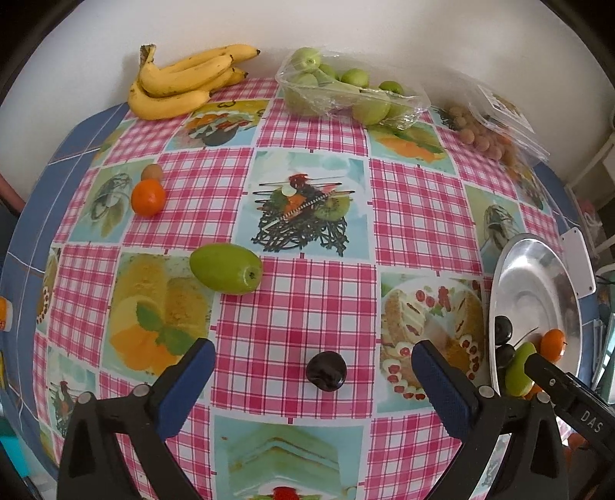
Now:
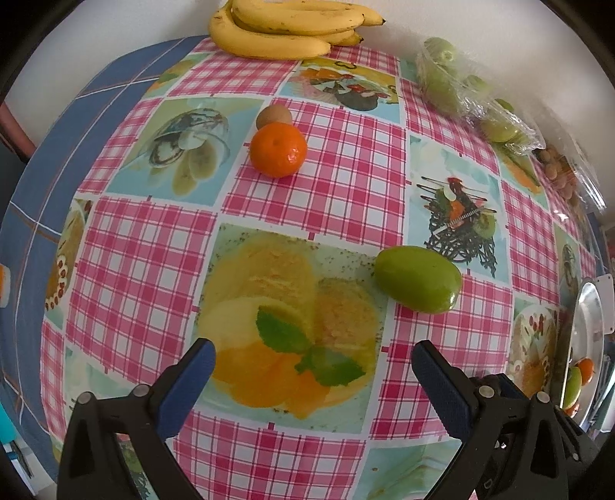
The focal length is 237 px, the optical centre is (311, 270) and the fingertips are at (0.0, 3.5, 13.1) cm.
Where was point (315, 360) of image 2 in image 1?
[166, 335]
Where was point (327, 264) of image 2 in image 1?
[174, 269]
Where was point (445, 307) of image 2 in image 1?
[245, 289]
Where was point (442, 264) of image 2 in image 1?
[232, 251]
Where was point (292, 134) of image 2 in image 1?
[149, 186]
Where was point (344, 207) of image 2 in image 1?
[189, 226]
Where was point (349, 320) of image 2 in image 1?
[186, 306]
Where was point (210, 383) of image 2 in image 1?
[114, 354]
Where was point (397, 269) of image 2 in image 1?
[195, 264]
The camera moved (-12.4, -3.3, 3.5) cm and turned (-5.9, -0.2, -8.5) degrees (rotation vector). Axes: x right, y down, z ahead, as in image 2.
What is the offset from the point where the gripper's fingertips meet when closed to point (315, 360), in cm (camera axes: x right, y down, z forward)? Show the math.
Same point in image 1: (166, 335)
Lens distortion: too large to triangulate
Depth by eye ~ 12.9 cm
Right of the camera ~ 0.2 cm
Down from the camera ~ 5.2 cm
Offset = (right, down, depth) - fingertips = (0.2, 5.2, 12.9) - (0.0, 3.5, 13.1) = (0.2, 1.7, -0.2) cm
Would closing now pinch that exact spot? maybe
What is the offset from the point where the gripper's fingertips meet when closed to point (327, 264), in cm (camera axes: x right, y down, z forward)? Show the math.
Same point in image 1: (174, 269)
Lens distortion: too large to triangulate
Depth by eye ~ 14.1 cm
Right of the camera = (x - centre x) * depth / focal length = (327 - 311) * 14.1 / 237 = 1.0 cm
Down from the camera = (y - centre y) * depth / focal length = (264 - 270) * 14.1 / 237 = -0.4 cm
Offset = (right, down, depth) - fingertips = (1.0, -0.4, 14.1) - (0.0, 3.5, 13.1) = (1.0, -3.9, 1.0) cm
Would closing now pinch that exact spot? no
